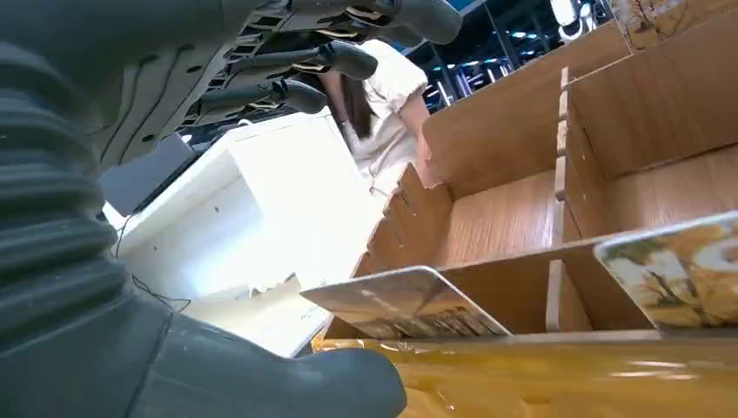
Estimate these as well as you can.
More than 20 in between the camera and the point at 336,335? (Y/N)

N

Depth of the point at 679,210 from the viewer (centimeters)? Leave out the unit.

16.0

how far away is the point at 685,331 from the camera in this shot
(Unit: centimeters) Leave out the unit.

8.0

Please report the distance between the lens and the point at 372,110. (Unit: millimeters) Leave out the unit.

862

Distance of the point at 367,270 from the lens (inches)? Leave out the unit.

7.5

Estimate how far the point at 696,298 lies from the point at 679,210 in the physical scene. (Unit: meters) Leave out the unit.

0.115

